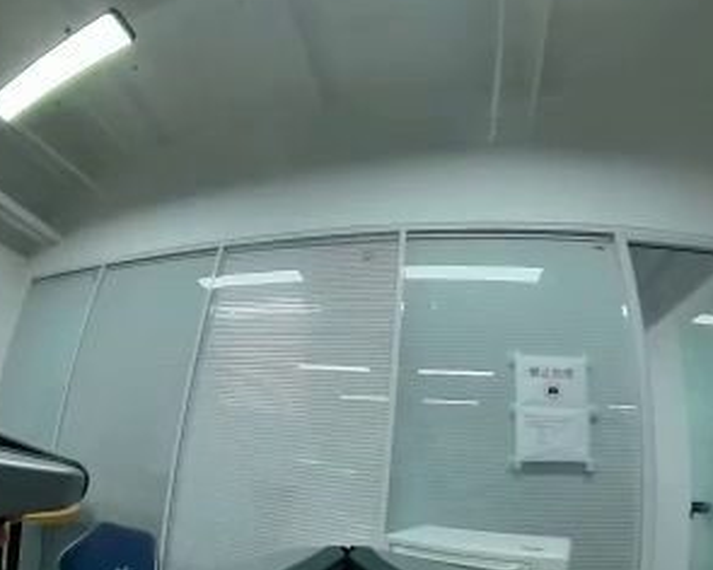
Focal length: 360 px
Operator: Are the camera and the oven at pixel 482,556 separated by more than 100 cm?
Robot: No.
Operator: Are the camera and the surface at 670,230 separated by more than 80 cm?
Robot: Yes.
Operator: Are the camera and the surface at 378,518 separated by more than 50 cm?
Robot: Yes.
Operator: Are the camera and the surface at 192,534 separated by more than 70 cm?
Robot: Yes.
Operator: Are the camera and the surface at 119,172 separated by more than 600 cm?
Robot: No.
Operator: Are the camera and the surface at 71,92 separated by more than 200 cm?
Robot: Yes.
